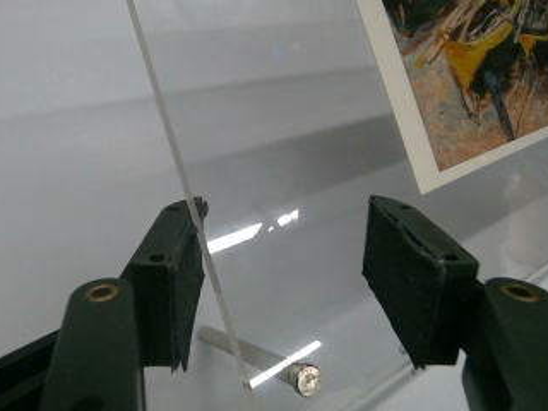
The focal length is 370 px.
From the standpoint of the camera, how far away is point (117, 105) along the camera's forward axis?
0.216 metres

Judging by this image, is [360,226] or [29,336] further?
[360,226]

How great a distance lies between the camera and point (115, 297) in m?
0.065

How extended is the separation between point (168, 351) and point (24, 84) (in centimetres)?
20.6

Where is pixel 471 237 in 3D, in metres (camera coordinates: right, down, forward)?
(0.128, 0.021, 0.251)

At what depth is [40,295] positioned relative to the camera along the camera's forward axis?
5.56 inches

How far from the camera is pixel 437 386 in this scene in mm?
175

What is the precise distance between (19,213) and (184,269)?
0.125m

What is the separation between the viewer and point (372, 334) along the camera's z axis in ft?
0.589

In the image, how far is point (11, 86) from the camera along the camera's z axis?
200 millimetres

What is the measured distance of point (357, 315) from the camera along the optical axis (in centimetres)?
18.3

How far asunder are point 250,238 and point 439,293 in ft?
0.386

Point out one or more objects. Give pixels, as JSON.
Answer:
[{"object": "metal pin", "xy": [285, 363]}]

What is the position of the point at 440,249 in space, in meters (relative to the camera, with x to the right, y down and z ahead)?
(0.034, 0.009, 0.078)

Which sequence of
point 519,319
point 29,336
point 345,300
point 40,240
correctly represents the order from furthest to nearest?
point 345,300
point 40,240
point 29,336
point 519,319

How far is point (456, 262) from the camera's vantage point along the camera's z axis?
73 mm

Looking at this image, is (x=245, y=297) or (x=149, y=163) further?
(x=149, y=163)

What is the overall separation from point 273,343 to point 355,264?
0.065m
